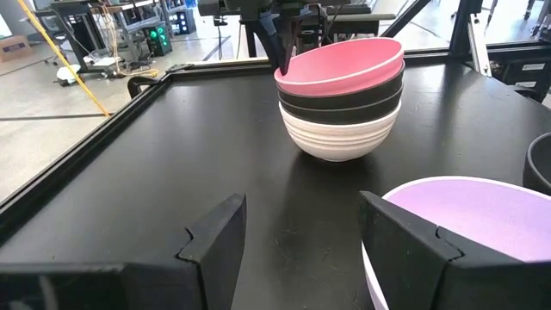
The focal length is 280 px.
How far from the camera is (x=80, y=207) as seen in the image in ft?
1.14

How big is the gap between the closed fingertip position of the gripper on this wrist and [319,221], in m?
0.19

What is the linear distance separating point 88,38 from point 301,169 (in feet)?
15.02

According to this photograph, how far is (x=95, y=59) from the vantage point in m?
3.80

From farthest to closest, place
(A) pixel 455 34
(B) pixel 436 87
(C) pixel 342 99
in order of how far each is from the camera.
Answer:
(A) pixel 455 34, (B) pixel 436 87, (C) pixel 342 99

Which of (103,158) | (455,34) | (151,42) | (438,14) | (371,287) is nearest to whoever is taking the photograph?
(371,287)

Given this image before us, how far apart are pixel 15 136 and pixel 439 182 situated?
3.39 meters

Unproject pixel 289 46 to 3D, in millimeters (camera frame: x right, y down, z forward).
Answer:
(15, -139, 347)

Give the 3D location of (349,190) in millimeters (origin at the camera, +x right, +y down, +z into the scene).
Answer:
(84, 39, 327)

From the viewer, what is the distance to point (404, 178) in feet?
1.10

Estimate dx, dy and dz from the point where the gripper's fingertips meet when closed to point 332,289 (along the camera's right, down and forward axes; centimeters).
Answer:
(3.6, 9.1, 12.2)

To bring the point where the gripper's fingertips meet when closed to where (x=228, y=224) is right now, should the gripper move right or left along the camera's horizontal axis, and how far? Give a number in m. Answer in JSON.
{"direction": "left", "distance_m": 0.024}

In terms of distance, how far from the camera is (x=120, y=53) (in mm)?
3892

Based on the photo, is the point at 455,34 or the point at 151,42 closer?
the point at 455,34

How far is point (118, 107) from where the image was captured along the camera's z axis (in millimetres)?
2847

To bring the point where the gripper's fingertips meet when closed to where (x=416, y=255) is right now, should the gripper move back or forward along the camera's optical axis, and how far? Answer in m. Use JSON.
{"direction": "back", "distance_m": 0.041}

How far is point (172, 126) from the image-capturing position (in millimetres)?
513

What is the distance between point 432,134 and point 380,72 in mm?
195

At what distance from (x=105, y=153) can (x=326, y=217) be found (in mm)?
373

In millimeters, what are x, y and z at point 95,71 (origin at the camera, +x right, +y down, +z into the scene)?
(-2430, -1153, 3674)

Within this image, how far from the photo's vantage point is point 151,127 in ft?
1.70

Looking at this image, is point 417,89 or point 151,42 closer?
point 417,89

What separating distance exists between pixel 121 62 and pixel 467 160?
448.4 cm

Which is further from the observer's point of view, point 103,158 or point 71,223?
point 103,158

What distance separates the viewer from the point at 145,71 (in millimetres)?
3774

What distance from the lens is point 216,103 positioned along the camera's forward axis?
0.58m

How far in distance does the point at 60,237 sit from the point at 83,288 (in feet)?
1.17
